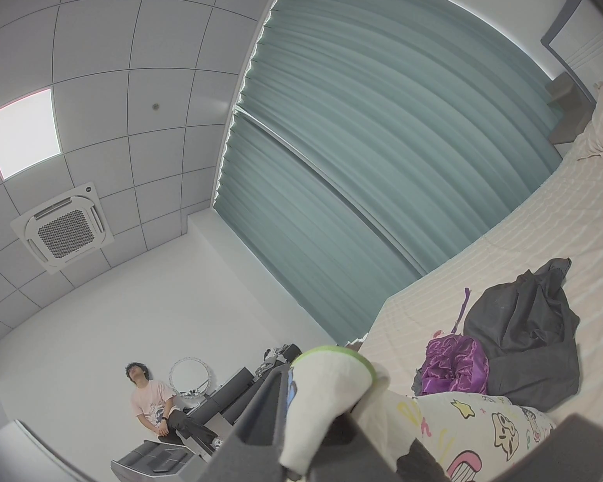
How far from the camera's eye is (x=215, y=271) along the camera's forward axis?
282.7 cm

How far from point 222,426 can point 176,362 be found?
3.036ft

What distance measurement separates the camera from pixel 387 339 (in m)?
0.95

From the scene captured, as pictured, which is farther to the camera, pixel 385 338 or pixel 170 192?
pixel 170 192

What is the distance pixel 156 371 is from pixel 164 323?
0.61 meters

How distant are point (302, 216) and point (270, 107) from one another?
1162 millimetres

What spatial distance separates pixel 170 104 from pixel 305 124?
4.235 feet

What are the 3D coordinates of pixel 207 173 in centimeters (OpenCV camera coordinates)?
(-126.8, -94.7, 253.2)

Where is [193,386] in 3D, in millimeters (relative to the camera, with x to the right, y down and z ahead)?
(-1231, 1645, 1759)

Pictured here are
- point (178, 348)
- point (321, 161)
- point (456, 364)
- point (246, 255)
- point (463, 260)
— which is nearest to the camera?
point (456, 364)

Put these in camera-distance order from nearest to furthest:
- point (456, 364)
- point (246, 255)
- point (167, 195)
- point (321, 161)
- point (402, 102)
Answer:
point (456, 364), point (402, 102), point (321, 161), point (167, 195), point (246, 255)

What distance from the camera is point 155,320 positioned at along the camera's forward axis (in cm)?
205.0

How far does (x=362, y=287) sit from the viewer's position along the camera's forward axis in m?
2.01

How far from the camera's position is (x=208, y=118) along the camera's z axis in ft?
6.34

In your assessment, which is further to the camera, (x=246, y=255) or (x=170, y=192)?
(x=246, y=255)

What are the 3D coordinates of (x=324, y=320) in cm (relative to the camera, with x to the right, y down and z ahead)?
(31.6, 104.2, 253.8)

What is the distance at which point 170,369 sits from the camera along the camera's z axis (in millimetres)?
1787

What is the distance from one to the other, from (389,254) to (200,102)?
7.740ft

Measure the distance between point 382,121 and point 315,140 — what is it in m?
0.59

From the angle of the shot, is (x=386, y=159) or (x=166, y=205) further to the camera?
(x=166, y=205)

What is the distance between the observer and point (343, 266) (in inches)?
80.91

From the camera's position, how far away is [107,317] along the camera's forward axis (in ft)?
5.83

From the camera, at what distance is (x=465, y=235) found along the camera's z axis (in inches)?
49.26
